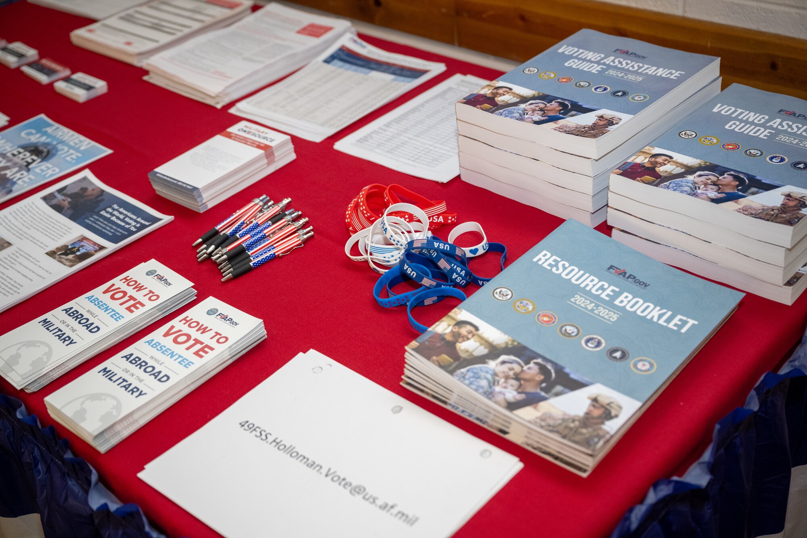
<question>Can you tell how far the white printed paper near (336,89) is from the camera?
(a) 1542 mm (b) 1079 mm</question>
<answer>(a)</answer>
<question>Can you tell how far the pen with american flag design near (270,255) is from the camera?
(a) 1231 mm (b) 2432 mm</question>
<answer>(a)</answer>
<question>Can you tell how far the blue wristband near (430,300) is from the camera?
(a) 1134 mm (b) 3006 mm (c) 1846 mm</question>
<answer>(a)</answer>
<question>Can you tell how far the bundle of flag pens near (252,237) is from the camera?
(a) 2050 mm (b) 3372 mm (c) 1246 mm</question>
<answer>(c)</answer>
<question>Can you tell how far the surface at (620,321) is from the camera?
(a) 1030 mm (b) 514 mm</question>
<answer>(a)</answer>
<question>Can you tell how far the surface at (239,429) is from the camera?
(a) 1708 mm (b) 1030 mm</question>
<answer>(b)</answer>
